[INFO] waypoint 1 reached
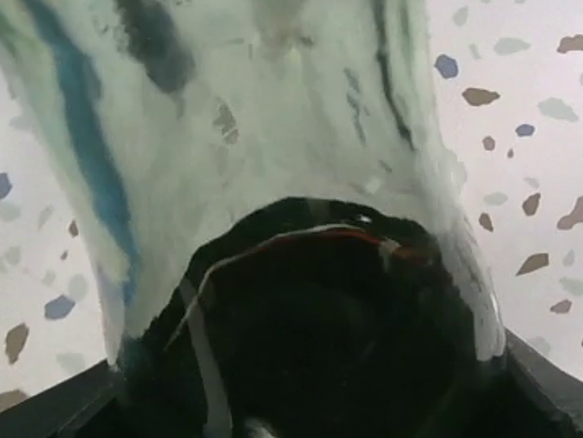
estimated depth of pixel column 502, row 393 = 11.0 centimeters
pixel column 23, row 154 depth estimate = 37.3 centimeters
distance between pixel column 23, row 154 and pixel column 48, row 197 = 3.2 centimeters
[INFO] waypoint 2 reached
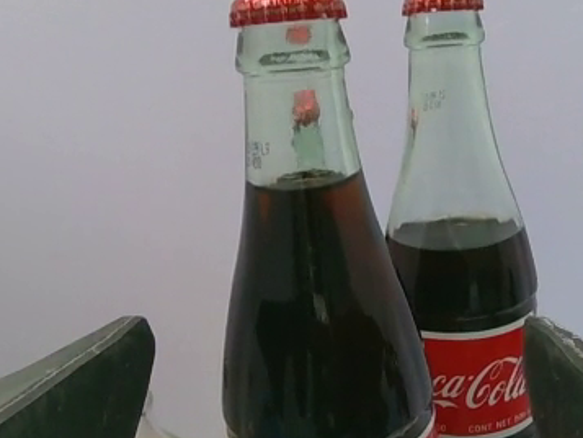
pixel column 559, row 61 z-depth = 48.3 centimeters
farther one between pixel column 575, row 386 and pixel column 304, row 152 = pixel column 304, row 152
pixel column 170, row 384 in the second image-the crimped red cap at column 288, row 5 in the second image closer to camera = the crimped red cap at column 288, row 5 in the second image
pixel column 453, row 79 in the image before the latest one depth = 34.4 centimeters
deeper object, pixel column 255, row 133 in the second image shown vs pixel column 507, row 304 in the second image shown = pixel column 507, row 304 in the second image shown
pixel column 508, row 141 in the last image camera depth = 50.1 centimeters
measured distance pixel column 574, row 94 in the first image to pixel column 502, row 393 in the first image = 26.5 centimeters
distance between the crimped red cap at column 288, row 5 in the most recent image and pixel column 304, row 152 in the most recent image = 3.4 centimeters
